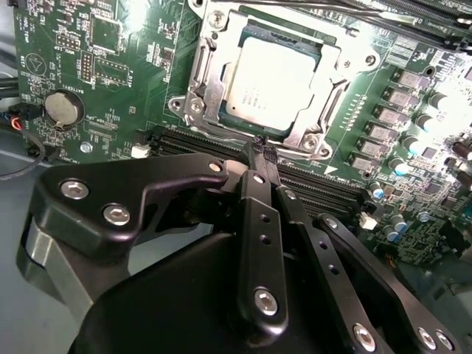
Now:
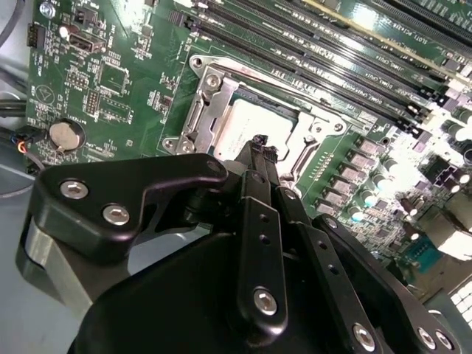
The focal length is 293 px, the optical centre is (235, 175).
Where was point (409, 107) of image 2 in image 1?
[459, 20]
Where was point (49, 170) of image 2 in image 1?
on the gripper
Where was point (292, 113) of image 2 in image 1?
[313, 48]
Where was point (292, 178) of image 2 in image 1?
[320, 130]
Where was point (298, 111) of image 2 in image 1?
[320, 45]
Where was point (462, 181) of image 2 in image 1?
out of view
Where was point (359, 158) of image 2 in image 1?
[399, 95]
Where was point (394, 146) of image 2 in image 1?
[440, 76]
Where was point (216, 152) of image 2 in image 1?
[229, 106]
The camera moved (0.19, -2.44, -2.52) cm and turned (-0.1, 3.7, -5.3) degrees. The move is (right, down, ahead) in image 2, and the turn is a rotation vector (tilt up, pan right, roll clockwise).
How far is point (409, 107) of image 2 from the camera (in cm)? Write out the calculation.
Match in image 1: (459, 20)
Lens distortion: small
With the camera's turn undone = (459, 20) rotated by (0.1, -3.7, 5.3) degrees = (443, 46)
Disparity in y = 46 - 107 = -61 px
Pixels from centre = 46 - 175 = -129 px
Depth = (focal length * move down - pixels from centre * move ahead) / disparity = (293 * (-2.44) - (-129) * (-2.52)) / (-61) = (-714.92 - 325.08) / (-61) = -1040 / (-61) = 17.0 cm
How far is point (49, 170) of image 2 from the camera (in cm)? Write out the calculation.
Match in image 1: it moves with the camera, so can't triangulate
Estimated depth ≈ 7.2 cm
